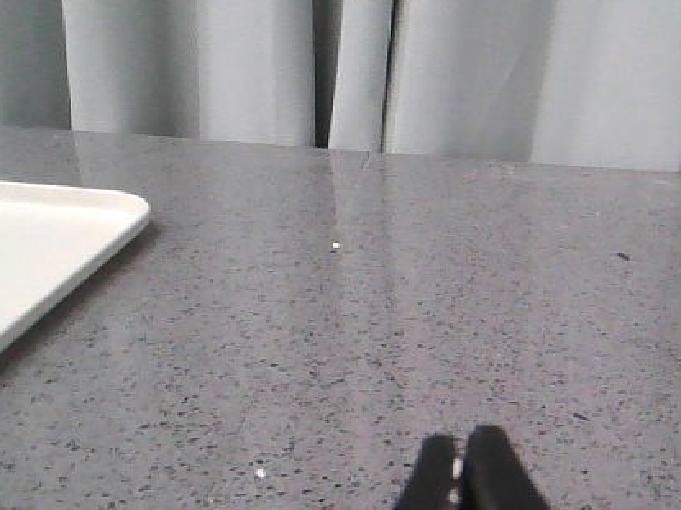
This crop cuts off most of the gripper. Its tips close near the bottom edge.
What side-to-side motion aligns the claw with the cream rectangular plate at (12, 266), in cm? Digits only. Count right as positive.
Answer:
-21.6
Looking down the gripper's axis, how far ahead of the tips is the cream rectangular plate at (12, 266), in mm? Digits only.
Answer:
262
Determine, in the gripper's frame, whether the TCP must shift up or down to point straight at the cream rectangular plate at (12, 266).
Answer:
down
